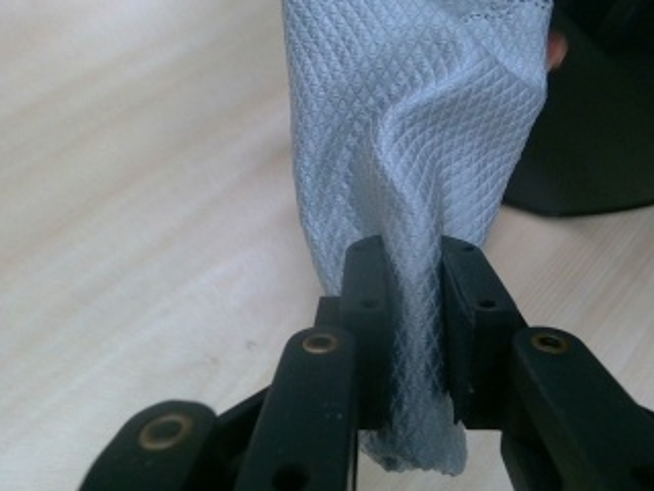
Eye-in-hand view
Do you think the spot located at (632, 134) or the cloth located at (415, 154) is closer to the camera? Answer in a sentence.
When the spot located at (632, 134) and the cloth located at (415, 154) are compared by distance to the camera, the closer is the cloth.

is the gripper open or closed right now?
it's partly closed, with its jaws on either side of a bunched-up cloth.

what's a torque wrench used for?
it's used to tighten bolts or nuts to a specific torque.

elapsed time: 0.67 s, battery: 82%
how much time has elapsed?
0.67 s

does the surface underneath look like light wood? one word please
yes

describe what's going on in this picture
a black gripper has its two jaws around a pale blue-grey textured cloth, which is bunched up between them. below is a light wood-look surface, and there's a dark object at the upper right with a bit of what looks like a fingertip near the cloth's edge.

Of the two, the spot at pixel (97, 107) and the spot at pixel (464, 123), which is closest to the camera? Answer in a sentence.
Between the spot at pixel (97, 107) and the spot at pixel (464, 123), the lens is nearest to the spot at pixel (464, 123).

